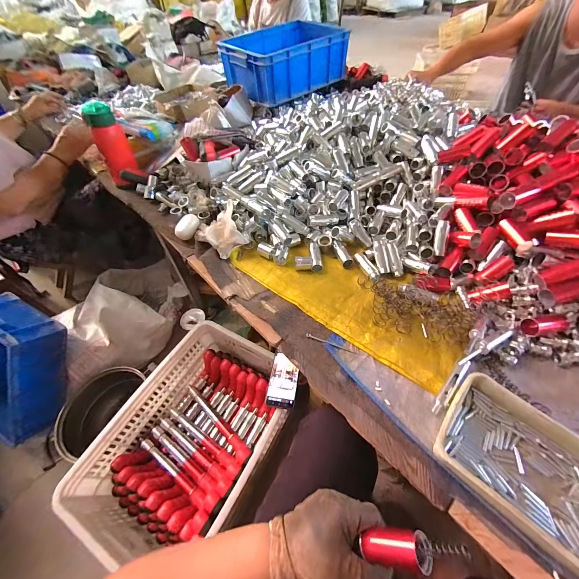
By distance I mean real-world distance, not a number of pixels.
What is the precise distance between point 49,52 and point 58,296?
115.8 cm

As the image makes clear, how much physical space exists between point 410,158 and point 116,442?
1065 mm

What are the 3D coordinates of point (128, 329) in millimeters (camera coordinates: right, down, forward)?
(-597, 146, 980)

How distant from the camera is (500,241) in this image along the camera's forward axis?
50.8 centimetres

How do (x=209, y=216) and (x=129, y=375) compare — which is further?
(x=129, y=375)

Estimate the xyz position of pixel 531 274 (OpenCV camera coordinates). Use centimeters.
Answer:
(43.8, -2.7, 47.9)

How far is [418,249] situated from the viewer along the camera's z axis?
0.544m

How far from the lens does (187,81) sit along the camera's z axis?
1.273 m

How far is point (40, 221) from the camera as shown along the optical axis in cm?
95.7

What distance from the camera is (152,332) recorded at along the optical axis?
1026 mm

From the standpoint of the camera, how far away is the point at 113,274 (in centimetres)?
107.4

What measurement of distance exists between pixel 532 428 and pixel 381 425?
0.660ft

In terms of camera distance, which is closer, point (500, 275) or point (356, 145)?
point (500, 275)

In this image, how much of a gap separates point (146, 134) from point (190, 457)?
914mm

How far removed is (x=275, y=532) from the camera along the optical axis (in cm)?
29.7

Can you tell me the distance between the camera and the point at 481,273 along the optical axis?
1.658ft

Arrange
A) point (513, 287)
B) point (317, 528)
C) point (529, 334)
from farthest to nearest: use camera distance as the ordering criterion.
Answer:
point (513, 287)
point (529, 334)
point (317, 528)

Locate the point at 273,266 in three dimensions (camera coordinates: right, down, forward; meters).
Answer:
(-0.035, -0.050, 0.573)

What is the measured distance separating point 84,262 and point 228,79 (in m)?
1.034

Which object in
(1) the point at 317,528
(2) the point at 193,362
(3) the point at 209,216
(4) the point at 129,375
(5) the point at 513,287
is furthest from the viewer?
(4) the point at 129,375

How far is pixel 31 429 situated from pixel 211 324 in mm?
700

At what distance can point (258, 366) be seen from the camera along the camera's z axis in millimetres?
843

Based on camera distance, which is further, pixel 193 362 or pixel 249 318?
pixel 193 362
